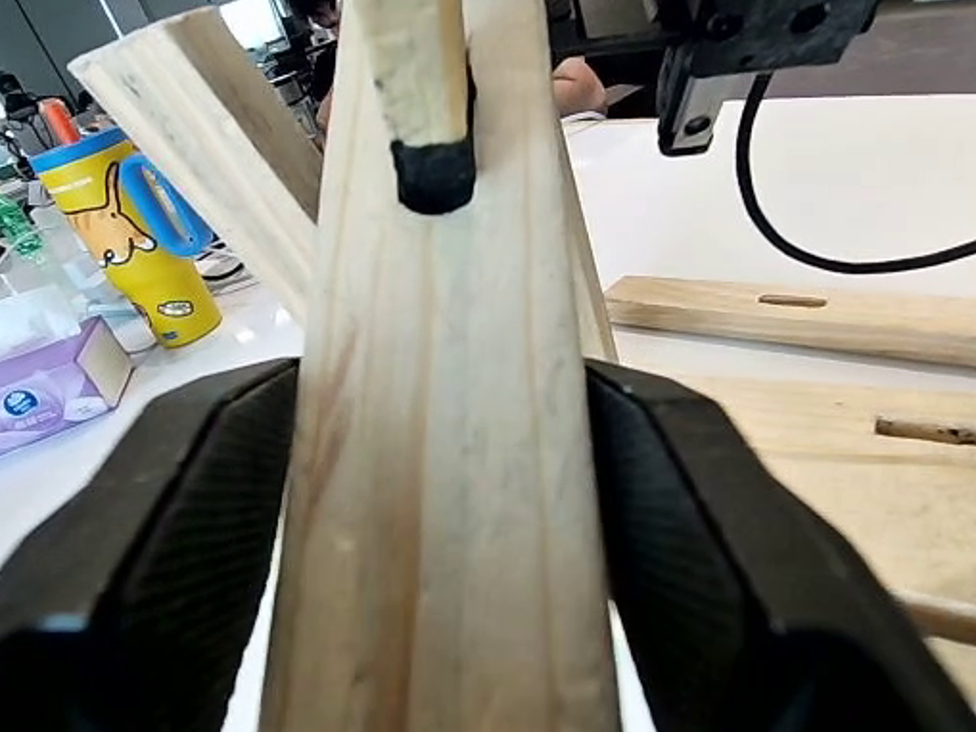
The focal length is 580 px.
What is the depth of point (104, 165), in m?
0.508
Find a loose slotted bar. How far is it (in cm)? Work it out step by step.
Location: (819, 322)
Endpoints: (816, 349), (820, 291)
Apparent span = √((820 − 816)² + (349 − 291)²) = 58 px
True span ≈ 3.3 cm
Distance = focal length × true span / apparent span = 580 × 3.3 / 58 = 33.0 cm
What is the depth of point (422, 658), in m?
0.067
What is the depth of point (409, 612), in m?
0.069
